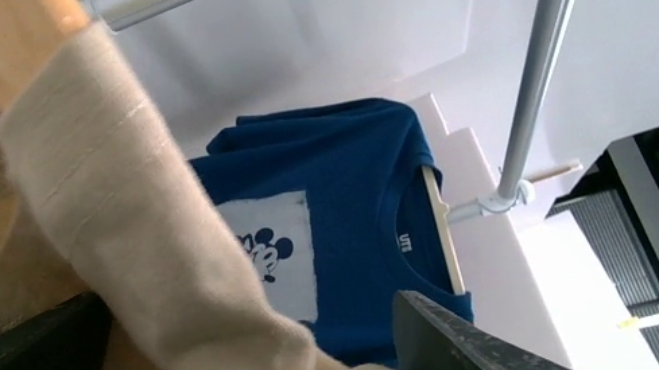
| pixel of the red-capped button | not in view |
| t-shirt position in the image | (196, 357) |
